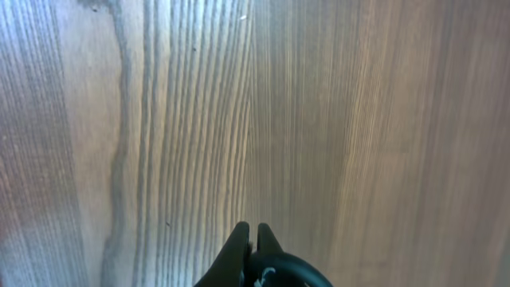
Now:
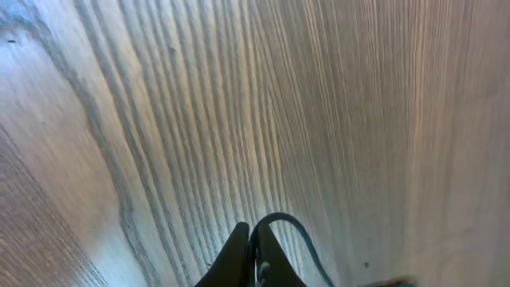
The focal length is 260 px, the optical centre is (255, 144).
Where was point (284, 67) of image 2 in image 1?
[264, 84]
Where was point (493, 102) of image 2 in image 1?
[406, 158]
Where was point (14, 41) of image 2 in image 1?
[96, 10]
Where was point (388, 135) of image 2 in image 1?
[328, 158]
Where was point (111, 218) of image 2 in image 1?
[106, 155]
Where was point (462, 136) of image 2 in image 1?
[382, 177]
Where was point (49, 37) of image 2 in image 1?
[119, 15]
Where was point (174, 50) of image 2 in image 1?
[195, 50]
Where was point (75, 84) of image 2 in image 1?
[123, 49]
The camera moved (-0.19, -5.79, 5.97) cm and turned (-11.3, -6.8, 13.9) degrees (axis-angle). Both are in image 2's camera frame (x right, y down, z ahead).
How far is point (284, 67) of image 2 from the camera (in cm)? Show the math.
Same point in image 1: (264, 84)
Lens distortion: small
Without the rotation = (264, 84) rotated by (11.3, 6.8, -13.9) degrees = (274, 22)
Shift in y = 22 - 67 = -45 px
Pixels from centre = 22 - 144 = -122 px
Depth = (focal length * move down - pixels from centre * move ahead) / shift = (260 * (-5.79) - (-122) * 5.97) / (-45) = (-1505.4 - (-728.34)) / (-45) = -777.06 / (-45) = 17.3 cm
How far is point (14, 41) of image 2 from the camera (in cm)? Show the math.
Same point in image 1: (96, 10)
Lens distortion: small
Without the rotation = (96, 10) rotated by (11.3, 6.8, -13.9) degrees = (87, -6)
Shift in x = 87 - 14 = 73 px
Pixels from centre = 87 - 255 = -168 px
Depth = (focal length * move right - pixels from centre * move ahead) / shift = (260 * (-0.19) - (-168) * 5.97) / 73 = (-49.4 - (-1002.96)) / 73 = 953.56 / 73 = 13.1 cm
